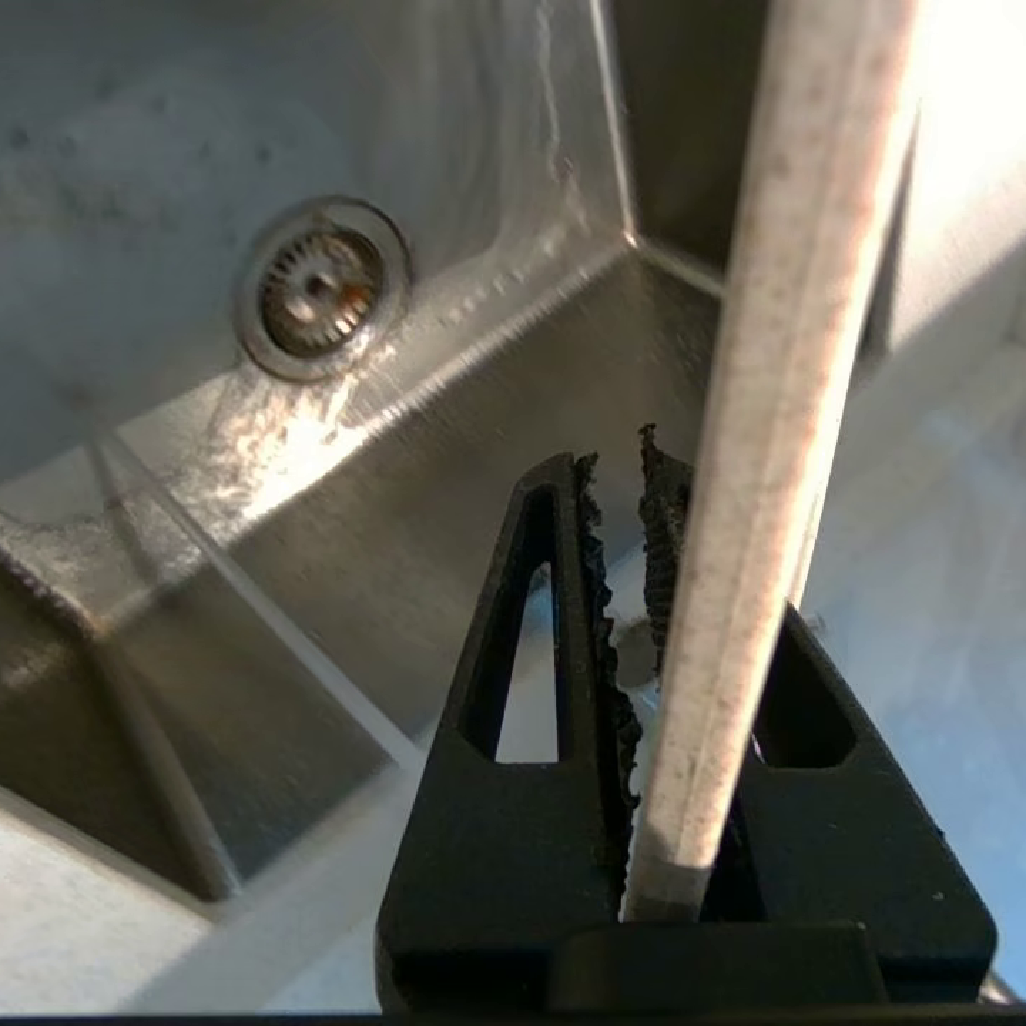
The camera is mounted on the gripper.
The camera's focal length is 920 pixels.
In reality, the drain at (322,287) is 11 cm wide.
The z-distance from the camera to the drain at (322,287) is 55 cm.
